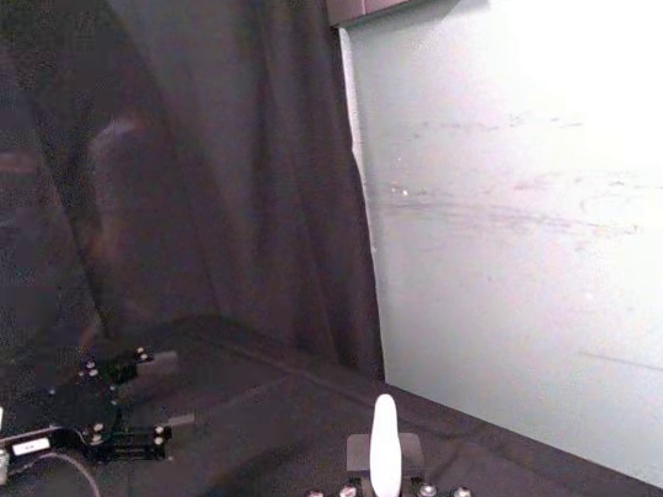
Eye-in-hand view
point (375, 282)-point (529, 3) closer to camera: Point (529, 3)
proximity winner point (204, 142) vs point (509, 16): Point (509, 16)
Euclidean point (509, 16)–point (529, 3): 3.0 centimetres
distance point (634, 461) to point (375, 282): 53.0 centimetres
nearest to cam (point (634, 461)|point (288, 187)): Point (634, 461)
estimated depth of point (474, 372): 85.8 centimetres
